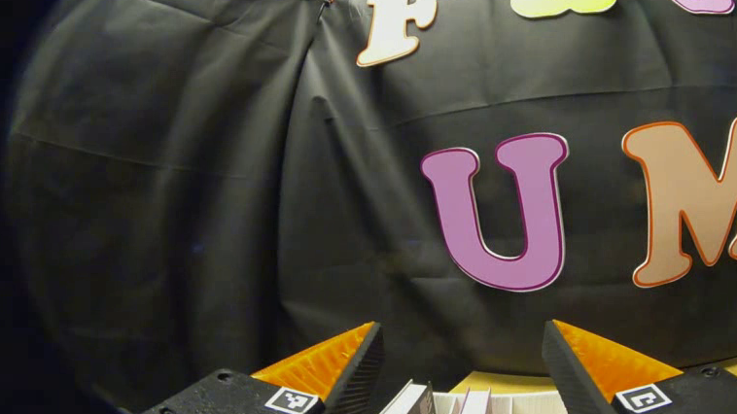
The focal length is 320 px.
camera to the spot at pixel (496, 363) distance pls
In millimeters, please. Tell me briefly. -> The spot at pixel (496, 363) sits 596 mm from the camera.
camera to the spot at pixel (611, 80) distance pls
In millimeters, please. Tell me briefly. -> The spot at pixel (611, 80) sits 359 mm from the camera.
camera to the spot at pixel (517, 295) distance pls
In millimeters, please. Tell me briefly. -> The spot at pixel (517, 295) sits 506 mm from the camera.
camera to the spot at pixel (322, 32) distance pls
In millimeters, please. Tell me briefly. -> The spot at pixel (322, 32) sits 827 mm from the camera.
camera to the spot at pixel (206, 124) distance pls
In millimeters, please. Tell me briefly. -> The spot at pixel (206, 124) sits 606 mm from the camera.
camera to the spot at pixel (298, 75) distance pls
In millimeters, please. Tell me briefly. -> The spot at pixel (298, 75) sits 801 mm from the camera.
